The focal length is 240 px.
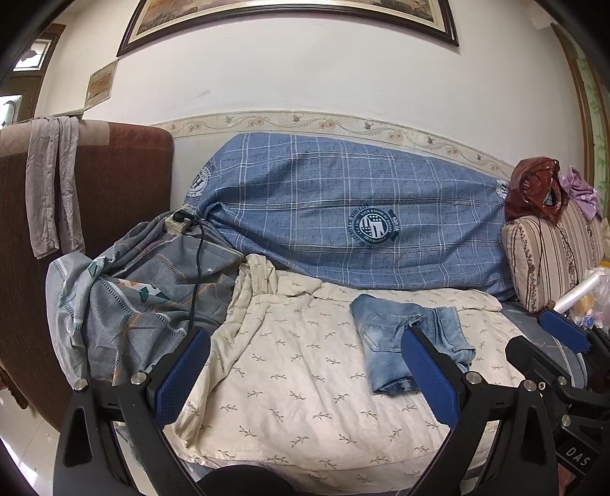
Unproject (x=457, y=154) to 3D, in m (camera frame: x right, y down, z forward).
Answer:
(0.729, -0.513, 0.850)

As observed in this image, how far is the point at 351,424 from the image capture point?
270 millimetres

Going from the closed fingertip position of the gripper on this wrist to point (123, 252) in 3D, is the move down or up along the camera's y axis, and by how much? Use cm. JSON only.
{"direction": "up", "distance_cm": 5.4}

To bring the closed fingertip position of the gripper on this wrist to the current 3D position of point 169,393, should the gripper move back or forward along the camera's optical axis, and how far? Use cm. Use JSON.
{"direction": "back", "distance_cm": 6.6}

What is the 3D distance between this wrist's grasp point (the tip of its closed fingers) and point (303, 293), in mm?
477

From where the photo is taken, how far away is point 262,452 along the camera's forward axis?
0.719 ft

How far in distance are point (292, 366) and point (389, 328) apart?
18.4 cm

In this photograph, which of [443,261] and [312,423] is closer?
[312,423]

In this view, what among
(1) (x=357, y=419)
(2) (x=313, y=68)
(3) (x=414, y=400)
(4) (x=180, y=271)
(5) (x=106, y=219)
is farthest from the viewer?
(2) (x=313, y=68)

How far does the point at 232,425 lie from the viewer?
249 mm

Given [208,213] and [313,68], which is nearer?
[208,213]

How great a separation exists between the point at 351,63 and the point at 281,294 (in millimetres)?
1015

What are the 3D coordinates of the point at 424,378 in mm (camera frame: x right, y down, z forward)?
(51, 49, 81)

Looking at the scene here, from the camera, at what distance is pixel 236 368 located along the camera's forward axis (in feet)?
1.160

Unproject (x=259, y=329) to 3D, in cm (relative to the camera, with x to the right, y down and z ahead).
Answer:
(-9.4, 14.0, 46.8)

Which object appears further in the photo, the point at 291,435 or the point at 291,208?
the point at 291,208

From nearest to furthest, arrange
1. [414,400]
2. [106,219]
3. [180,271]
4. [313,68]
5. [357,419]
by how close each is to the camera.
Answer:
[357,419]
[414,400]
[180,271]
[106,219]
[313,68]

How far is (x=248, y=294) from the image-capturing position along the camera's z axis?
1.849 ft

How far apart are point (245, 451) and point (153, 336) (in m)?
0.206

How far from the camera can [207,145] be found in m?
0.904

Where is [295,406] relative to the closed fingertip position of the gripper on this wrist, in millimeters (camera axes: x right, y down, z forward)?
(-12, 177, 168)

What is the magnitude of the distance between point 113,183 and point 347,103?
0.961 m

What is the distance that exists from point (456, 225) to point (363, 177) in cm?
35.9

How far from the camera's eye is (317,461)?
222 millimetres

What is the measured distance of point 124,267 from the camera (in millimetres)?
340

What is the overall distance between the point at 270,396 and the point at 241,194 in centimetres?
54.9

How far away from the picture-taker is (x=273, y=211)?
68.6cm
